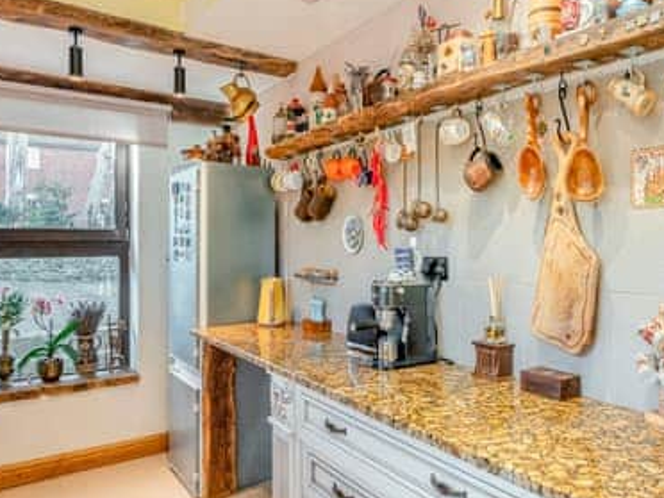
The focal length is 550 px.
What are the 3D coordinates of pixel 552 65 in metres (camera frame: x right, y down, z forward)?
(0.61, -0.50, 1.50)

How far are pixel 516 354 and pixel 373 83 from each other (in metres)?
1.20

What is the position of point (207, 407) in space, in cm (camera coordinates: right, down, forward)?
(-62, 81, 279)

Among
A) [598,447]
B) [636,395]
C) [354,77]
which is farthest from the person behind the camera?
[354,77]

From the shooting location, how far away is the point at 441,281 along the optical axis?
2.06m

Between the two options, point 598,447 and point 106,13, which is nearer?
point 598,447

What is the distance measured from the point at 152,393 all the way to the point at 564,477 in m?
3.00

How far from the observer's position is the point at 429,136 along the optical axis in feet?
7.00

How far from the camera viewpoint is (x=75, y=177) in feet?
11.5

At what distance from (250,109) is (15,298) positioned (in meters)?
1.77

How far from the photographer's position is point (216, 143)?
3.09 meters

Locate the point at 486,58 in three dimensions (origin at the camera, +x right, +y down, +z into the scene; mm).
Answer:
(476, -586, 1691)

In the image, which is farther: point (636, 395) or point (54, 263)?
point (54, 263)

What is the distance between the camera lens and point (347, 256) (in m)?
2.59

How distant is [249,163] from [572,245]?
6.64ft

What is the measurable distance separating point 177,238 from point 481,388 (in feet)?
6.69

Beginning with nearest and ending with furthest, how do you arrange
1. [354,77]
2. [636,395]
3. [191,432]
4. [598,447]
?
[598,447]
[636,395]
[354,77]
[191,432]

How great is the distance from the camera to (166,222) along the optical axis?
3575 mm

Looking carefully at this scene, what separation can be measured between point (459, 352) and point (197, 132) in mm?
2522

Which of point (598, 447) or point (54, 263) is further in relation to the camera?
point (54, 263)

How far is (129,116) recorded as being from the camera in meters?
3.33

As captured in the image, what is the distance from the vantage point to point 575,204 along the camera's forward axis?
158 centimetres

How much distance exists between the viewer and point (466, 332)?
1.95 meters
